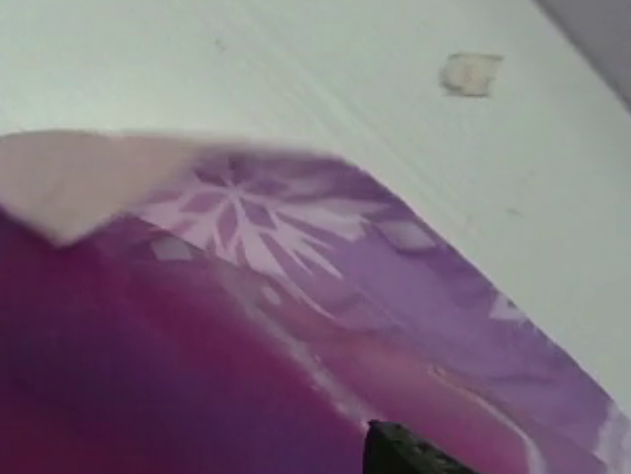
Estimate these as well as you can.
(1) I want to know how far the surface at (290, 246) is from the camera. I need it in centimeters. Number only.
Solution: 36.4
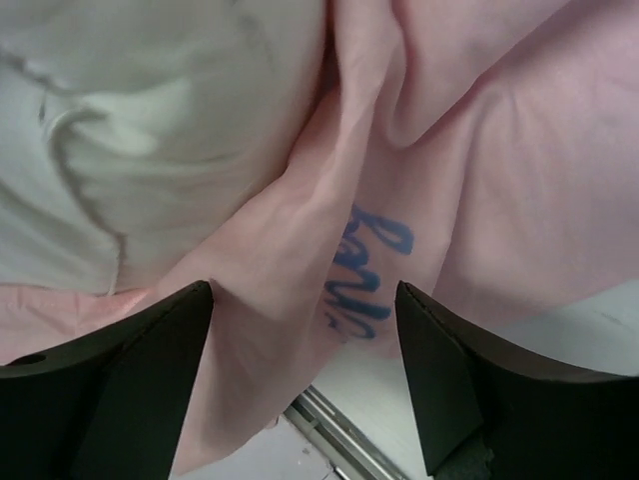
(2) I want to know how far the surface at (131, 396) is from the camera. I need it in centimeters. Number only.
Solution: 8.5
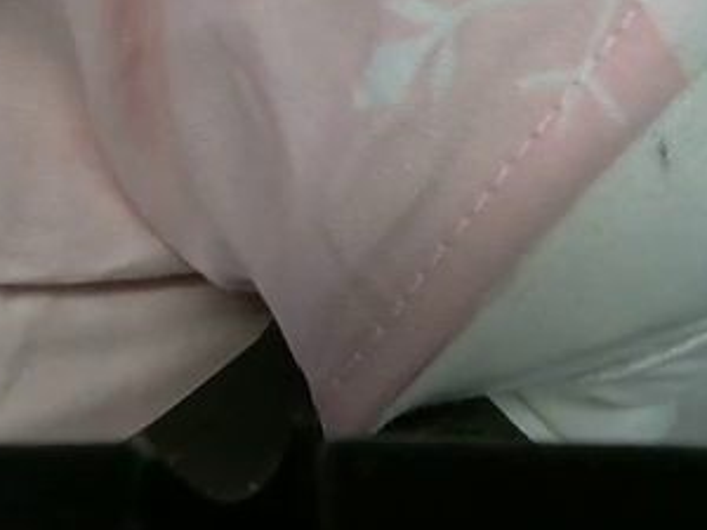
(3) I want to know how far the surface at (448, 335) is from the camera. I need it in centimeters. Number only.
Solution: 8.7
